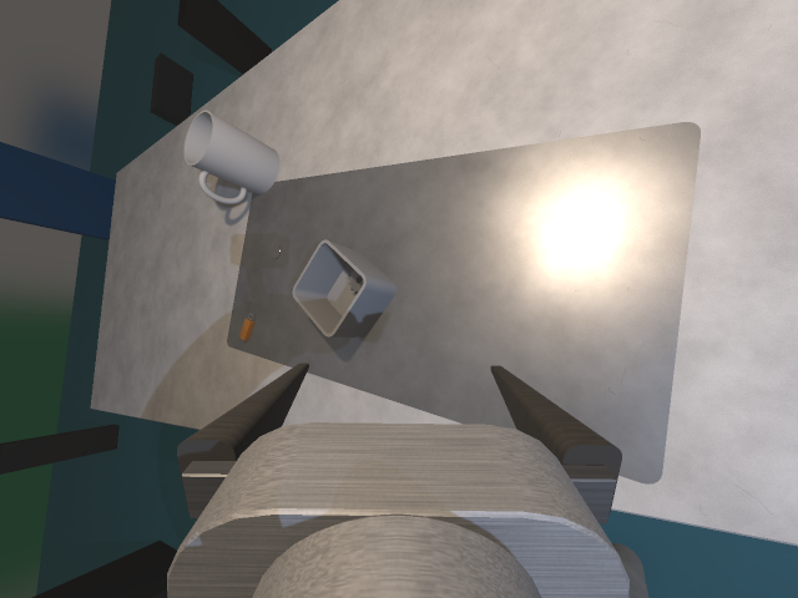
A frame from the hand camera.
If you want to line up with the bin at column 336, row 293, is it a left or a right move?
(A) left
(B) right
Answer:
A
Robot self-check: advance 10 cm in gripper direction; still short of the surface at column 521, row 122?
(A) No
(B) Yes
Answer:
B
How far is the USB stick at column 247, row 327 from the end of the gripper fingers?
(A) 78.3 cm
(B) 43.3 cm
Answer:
B
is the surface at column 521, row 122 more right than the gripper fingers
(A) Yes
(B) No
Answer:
A
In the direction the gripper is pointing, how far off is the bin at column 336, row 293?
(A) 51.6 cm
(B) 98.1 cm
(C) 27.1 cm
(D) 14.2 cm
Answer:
C
